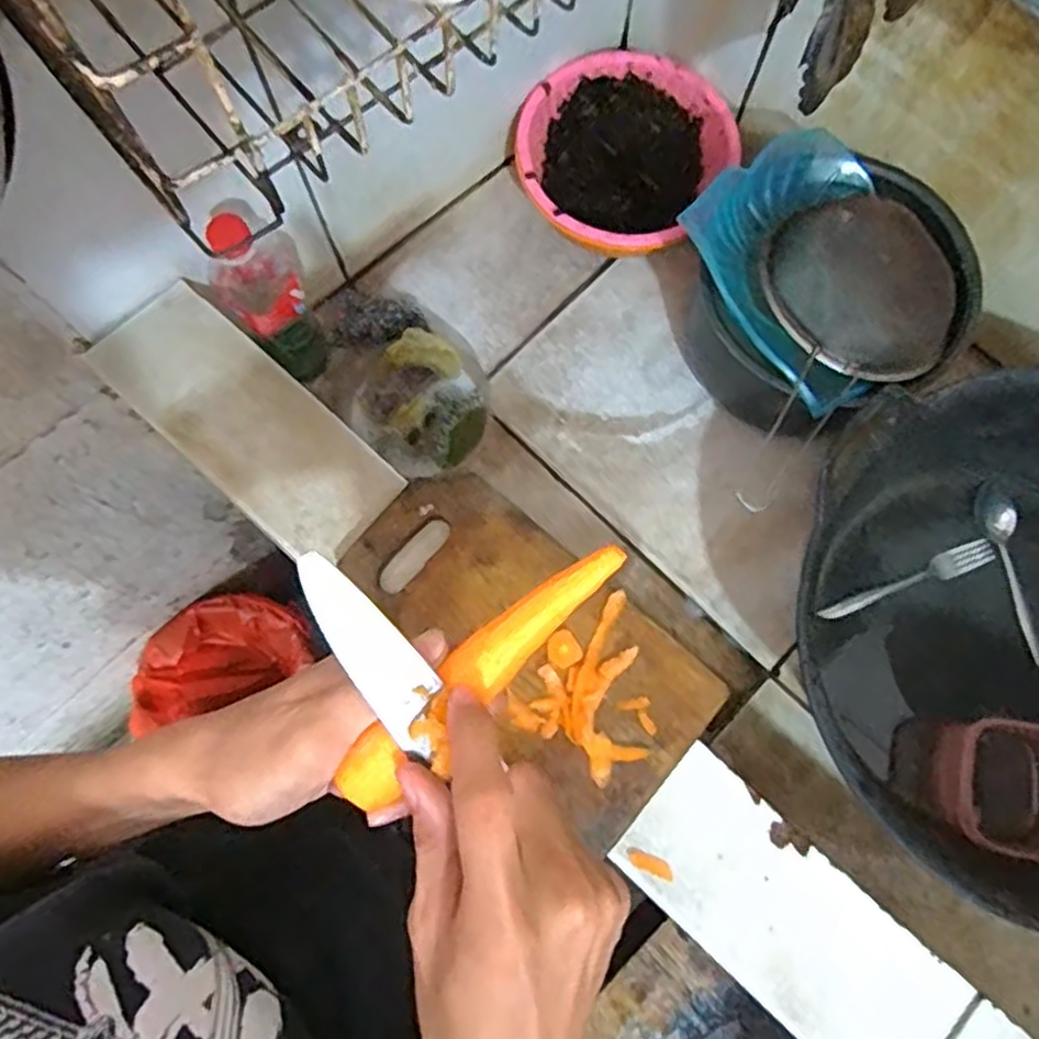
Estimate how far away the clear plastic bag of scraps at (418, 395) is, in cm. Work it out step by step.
Opposite edges: (469, 346), (375, 450)
True size ≈ 13.5 cm
Size in the image = sqrt((469 - 375)^2 + (450 - 346)^2) = 140 px
Focal length ≈ 740 px
Distance = focal length * true size / size in the image = 740 * 13.5 / 140 = 71.4 cm
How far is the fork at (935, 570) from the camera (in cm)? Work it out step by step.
Opposite edges: (819, 618), (993, 547)
True size ≈ 17.5 cm
Size in the image = sqrt((993 - 819)^2 + (618 - 547)^2) = 188 px
Distance = focal length * true size / size in the image = 740 * 17.5 / 188 = 68.9 cm
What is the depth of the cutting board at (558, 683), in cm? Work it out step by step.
Opposite edges: (396, 496), (672, 770)
True size ≈ 28.2 cm
Size in the image = sqrt((672 - 396)^2 + (770 - 496)^2) = 389 px
Distance = focal length * true size / size in the image = 740 * 28.2 / 389 = 53.6 cm
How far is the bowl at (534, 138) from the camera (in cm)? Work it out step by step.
Opposite edges: (514, 152), (741, 152)
True size ≈ 23.7 cm
Size in the image = 741 - 514 = 227 px
Distance = focal length * true size / size in the image = 740 * 23.7 / 227 = 77.3 cm
